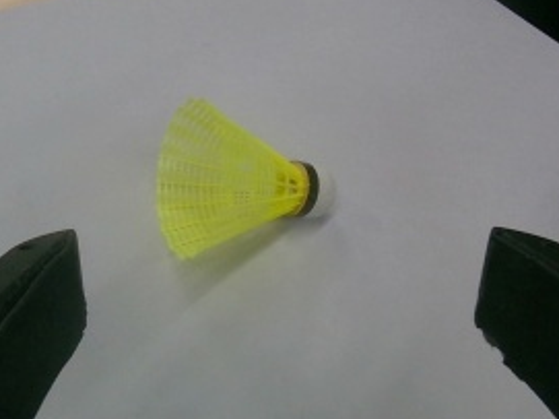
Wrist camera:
Is it the case that the pale grey worktop at (419, 98) is closer to the camera than pixel (359, 300)?
=> No
Is the distance from the camera to pixel (166, 316) greater than the distance to pixel (318, 81)?
=> No
Camera-wise, pixel (31, 166) or pixel (500, 104), which is closer?
=> Pixel (31, 166), I think.
Out of pixel (409, 349) and pixel (425, 153), which one is the farther away?
=> Pixel (425, 153) is farther.
What is the distance between the pale grey worktop at (419, 98) and pixel (500, 104), measured point to point? Round it.
=> It comes to 6 centimetres.
